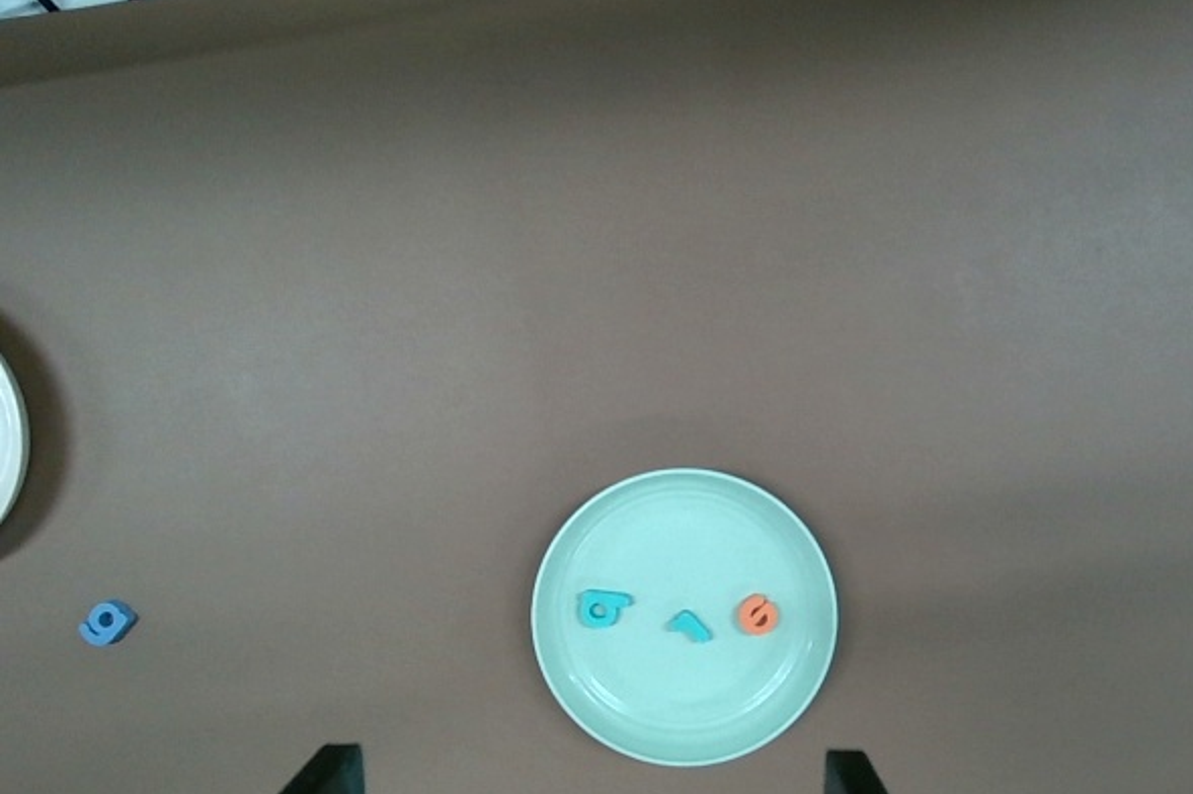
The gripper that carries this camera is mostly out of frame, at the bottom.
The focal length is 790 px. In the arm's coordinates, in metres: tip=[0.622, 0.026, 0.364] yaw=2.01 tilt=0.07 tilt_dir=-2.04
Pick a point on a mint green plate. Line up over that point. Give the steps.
Mint green plate: at (691, 539)
Going straight down, the gripper lands at: (654, 535)
Gap right in the picture ≈ 0.025 m
Gap up in the picture ≈ -0.003 m
Picture right, in the arm's axes = (cos(yaw), sin(yaw)) = (cos(2.01), sin(2.01)) = (-0.425, 0.905)
Picture up, in the arm's axes = (-sin(yaw), cos(yaw)) = (-0.905, -0.425)
Move = gap right × picture right + gap up × picture up = 0.025 × (-0.425, 0.905) + (-0.003) × (-0.905, -0.425) = (-0.008, 0.024) m
Target = tip + move = (0.622, 0.026) + (-0.008, 0.024) = (0.614, 0.050) m
Length of the move = √((-0.008)² + 0.024²) = 0.025 m
Lined up to begin with (within 0.02 m)? 0.025 ≥ 0.02, so no
